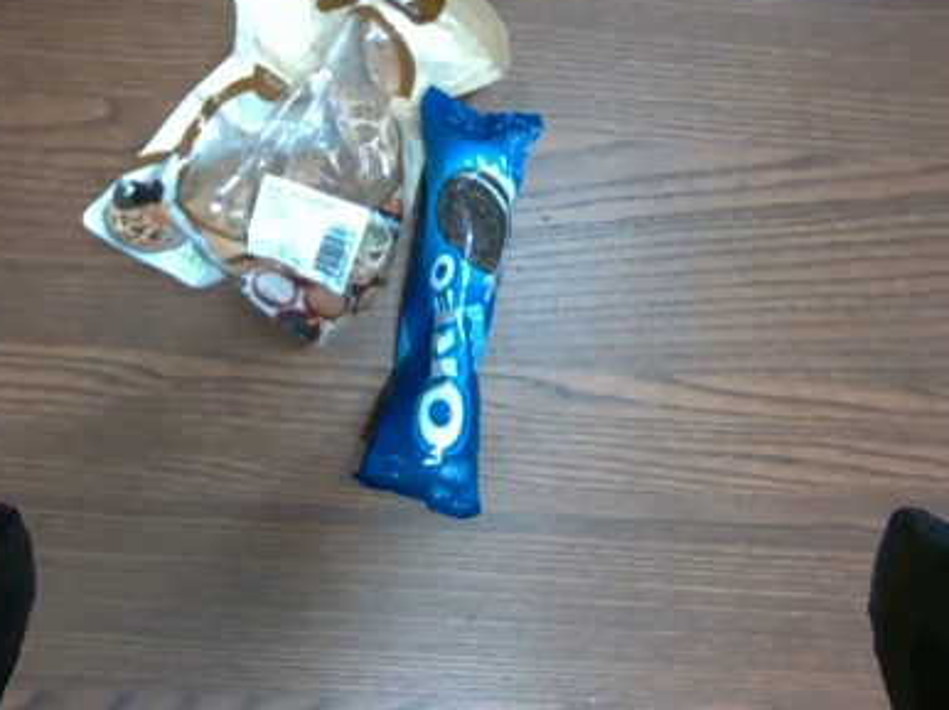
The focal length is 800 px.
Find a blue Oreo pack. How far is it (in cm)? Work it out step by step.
Location: (424, 450)
Opposite edges: (418, 497), (485, 115)
Span in the image = √((485 - 418)² + (497 - 115)²) = 388 px
Real span ≈ 18.1 cm
Distance = focal length · real span / span in the image = 800 · 18.1 / 388 = 37.3 cm
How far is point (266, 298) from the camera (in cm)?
35.1
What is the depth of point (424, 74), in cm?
38.4
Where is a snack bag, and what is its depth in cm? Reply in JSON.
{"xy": [370, 23], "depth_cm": 36.7}
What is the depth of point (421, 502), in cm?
36.8
